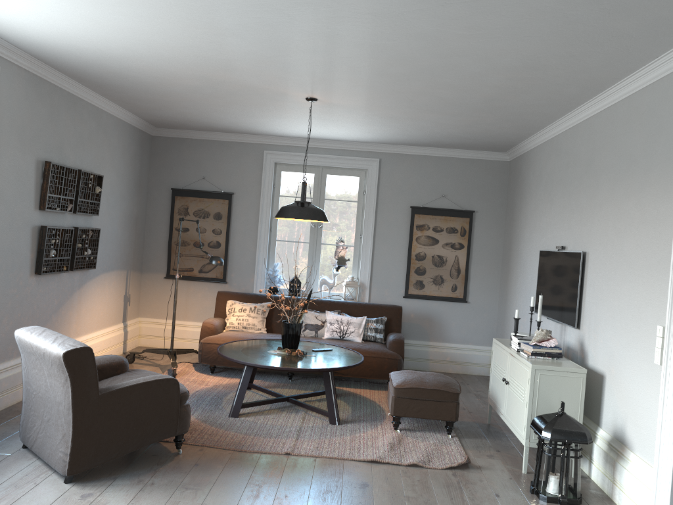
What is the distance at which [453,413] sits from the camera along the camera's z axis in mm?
4607

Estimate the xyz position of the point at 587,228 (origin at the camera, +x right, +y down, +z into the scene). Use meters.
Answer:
(1.96, -0.16, 4.56)

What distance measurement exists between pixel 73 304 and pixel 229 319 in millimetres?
1610

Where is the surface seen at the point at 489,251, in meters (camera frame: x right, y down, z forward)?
(1.89, 0.03, 7.18)

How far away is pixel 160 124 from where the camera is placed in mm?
7003

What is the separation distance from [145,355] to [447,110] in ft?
14.4

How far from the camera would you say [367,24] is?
3.30 m

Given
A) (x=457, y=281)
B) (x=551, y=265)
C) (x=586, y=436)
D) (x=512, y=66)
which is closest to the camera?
(x=586, y=436)

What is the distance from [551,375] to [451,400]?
0.89 metres

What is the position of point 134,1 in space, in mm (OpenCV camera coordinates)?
(-1121, -1370, 3233)

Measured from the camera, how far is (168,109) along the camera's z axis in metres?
6.08

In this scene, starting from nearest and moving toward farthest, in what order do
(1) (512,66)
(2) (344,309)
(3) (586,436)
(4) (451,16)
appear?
(4) (451,16), (3) (586,436), (1) (512,66), (2) (344,309)

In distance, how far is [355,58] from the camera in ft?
12.9

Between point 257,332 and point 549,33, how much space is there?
14.2ft

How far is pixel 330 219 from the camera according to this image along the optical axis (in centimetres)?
730

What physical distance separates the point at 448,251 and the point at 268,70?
3634mm

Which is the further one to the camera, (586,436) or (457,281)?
(457,281)

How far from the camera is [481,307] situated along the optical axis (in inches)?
283

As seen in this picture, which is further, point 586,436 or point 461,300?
point 461,300

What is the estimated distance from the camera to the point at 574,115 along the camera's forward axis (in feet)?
16.0

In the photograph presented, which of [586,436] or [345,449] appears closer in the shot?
[586,436]

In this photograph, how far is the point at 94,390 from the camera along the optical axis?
3.38m

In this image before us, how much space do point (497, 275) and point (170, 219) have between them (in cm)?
412
